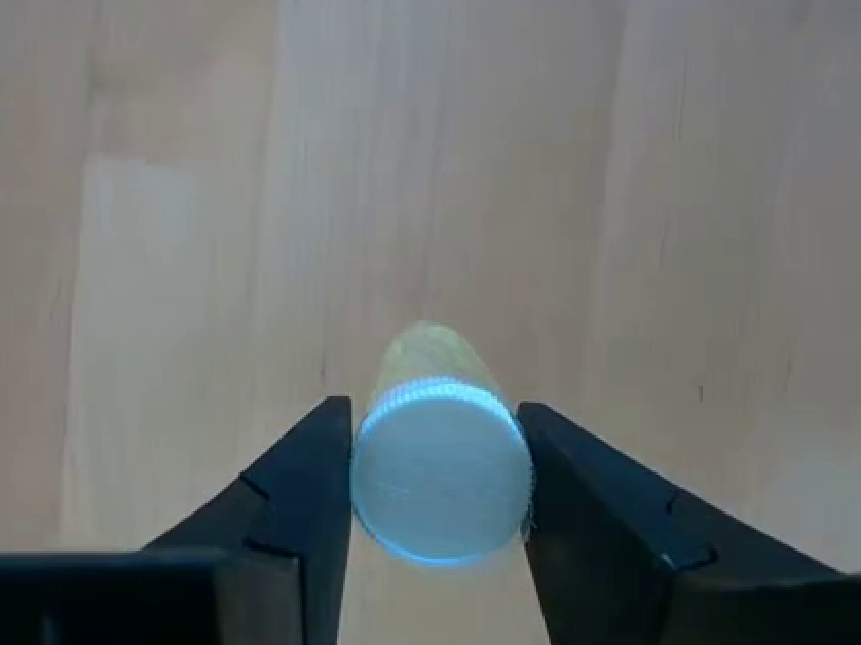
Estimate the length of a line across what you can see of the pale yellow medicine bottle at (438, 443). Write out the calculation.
True size ≈ 2.4 cm
Edge pixels: (355, 437), (529, 451)
Apparent size = sqrt((529 - 355)^2 + (451 - 437)^2) = 175 px
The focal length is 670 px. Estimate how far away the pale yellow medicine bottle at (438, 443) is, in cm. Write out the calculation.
Distance = focal length * true size / apparent size = 670 * 2.4 / 175 = 9.2 cm
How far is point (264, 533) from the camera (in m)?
0.063
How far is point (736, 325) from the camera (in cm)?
18.6
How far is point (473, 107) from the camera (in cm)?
18.0
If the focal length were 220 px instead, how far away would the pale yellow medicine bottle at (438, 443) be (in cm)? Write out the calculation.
Distance = focal length * true size / apparent size = 220 * 2.4 / 175 = 3.0 cm
